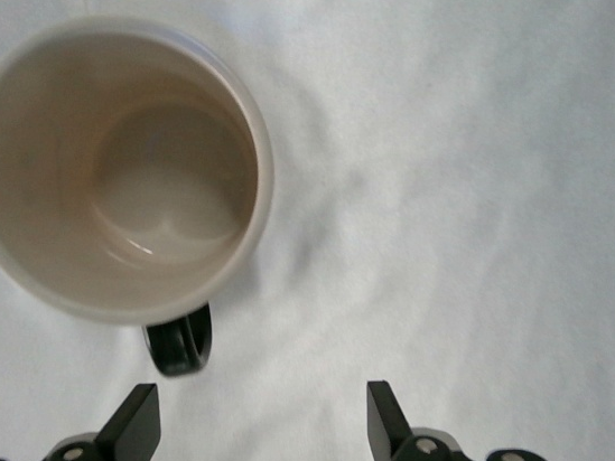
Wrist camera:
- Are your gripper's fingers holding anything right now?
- No, nothing
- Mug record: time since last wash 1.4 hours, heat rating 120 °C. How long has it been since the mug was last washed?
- 1.4 hours
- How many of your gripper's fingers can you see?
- Two
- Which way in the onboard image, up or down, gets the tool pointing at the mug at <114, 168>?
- up
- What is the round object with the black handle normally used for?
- Drinking hot beverages
